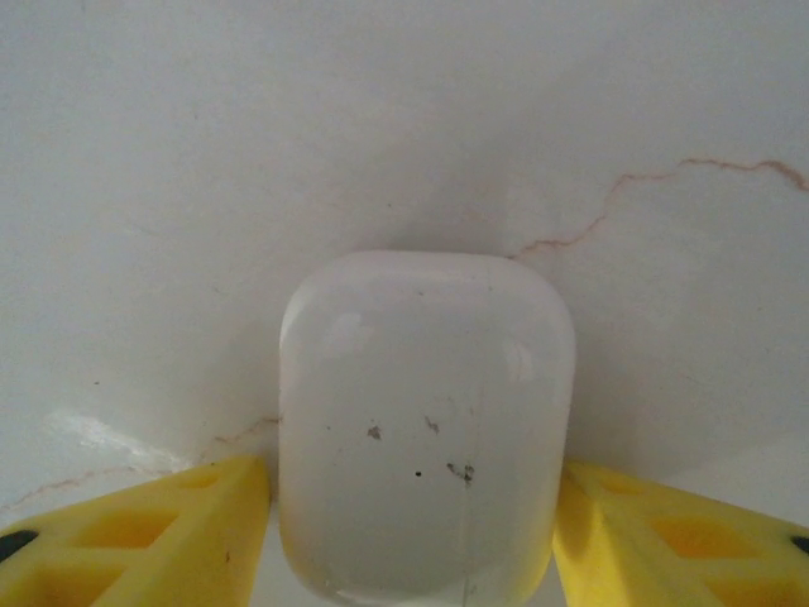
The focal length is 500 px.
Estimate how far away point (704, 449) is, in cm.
9.1
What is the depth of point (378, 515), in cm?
7.4
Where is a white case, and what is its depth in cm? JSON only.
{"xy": [426, 430], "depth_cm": 7.2}
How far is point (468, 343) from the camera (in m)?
0.07
